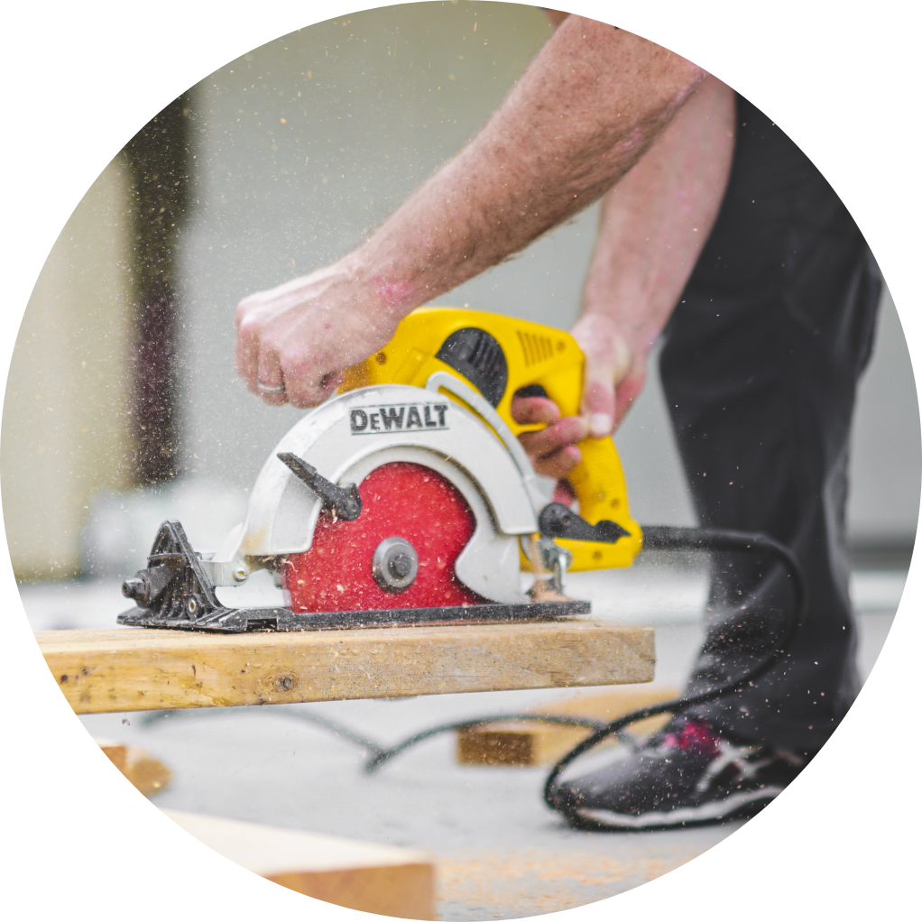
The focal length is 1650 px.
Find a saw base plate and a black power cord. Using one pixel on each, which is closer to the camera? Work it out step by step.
Saw base plate: at (354, 620), depth ≈ 109.4 cm
Black power cord: at (622, 723), depth ≈ 128.2 cm
Comparison: 109.4 < 128.2
Closer: saw base plate
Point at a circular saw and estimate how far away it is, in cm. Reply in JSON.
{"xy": [410, 496], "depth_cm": 112.3}
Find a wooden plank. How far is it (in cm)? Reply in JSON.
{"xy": [335, 665], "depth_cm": 104.1}
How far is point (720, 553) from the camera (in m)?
1.255
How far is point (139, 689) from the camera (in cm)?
101.0
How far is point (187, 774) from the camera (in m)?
1.166
